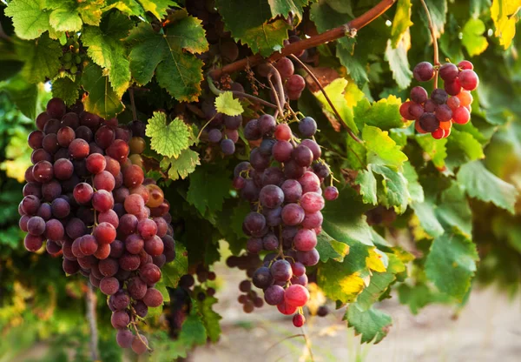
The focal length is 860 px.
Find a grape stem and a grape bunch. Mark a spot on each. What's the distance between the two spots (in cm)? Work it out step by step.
Grape stem: at (326, 97), depth: about 81.3 cm
Grape bunch: at (97, 211), depth: about 70.7 cm
Offset in the image plane: about 22.2 cm
Depth offset = 81.3 - 70.7 = 10.6 cm
Total distance = sqrt(offset in the image plane^2 + depth offset^2) = sqrt(22.2^2 + 10.6^2) = 24.6 cm
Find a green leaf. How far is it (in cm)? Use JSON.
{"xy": [110, 49], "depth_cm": 71.6}
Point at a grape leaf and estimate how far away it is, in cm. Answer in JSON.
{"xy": [170, 56], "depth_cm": 74.3}
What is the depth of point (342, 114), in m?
0.842
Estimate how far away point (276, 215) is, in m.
0.721
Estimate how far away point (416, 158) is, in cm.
102.5
